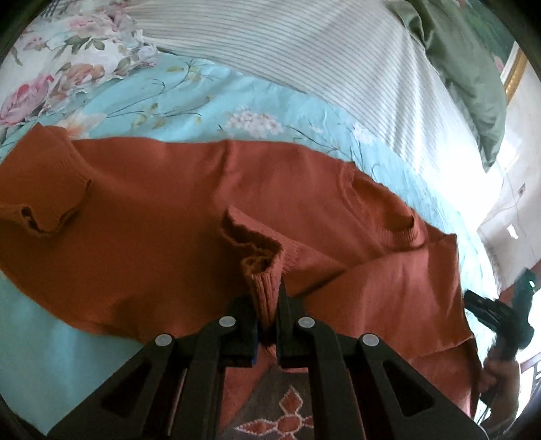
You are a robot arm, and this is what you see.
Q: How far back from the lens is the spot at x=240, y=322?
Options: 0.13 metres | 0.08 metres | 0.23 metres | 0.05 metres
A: 0.08 metres
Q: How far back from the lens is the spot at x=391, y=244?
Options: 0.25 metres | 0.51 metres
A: 0.25 metres
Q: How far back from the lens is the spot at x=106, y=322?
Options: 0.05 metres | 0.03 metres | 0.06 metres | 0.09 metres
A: 0.09 metres
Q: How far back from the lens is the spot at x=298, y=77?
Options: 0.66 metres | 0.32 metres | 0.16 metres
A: 0.32 metres
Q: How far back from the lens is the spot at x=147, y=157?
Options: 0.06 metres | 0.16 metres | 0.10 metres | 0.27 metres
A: 0.16 metres
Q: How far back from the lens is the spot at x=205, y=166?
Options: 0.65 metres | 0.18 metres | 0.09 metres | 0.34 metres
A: 0.18 metres
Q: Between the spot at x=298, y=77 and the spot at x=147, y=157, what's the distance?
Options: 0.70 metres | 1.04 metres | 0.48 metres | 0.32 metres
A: 0.32 metres
